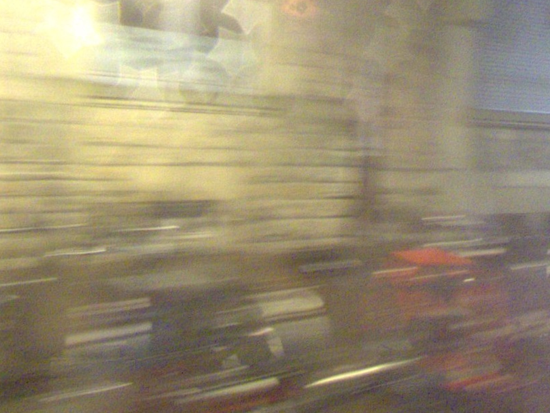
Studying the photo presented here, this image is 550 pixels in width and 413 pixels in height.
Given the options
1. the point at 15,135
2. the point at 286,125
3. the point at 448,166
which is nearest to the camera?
the point at 15,135

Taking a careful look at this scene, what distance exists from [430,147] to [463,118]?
0.63 meters

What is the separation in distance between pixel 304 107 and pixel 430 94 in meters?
1.79

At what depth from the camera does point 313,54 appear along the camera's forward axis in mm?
7594

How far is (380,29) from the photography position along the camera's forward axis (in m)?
7.95

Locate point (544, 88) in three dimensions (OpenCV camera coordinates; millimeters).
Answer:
(3831, -1610, 9081)

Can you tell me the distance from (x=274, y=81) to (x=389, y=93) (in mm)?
1581

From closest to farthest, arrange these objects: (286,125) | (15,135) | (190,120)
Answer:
(15,135) < (190,120) < (286,125)

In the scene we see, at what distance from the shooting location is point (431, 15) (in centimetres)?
822

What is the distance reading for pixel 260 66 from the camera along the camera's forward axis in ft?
24.9

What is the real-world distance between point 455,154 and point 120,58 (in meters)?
4.20

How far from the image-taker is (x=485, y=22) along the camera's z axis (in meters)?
8.67

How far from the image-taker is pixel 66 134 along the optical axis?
6.54 metres

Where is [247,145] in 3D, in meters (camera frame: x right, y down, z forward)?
(-0.28, -0.62, 7.31)

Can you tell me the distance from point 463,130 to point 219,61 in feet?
10.7

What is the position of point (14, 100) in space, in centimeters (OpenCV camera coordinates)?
(-221, -90, 633)

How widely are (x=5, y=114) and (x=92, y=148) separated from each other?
29.5 inches

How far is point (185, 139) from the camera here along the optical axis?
7.01 m

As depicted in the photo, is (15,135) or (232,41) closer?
(15,135)

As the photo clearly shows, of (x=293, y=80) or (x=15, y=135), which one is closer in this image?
(x=15, y=135)

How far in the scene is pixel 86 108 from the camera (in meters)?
6.58

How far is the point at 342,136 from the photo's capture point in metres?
7.83

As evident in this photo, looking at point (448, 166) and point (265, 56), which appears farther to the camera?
point (448, 166)
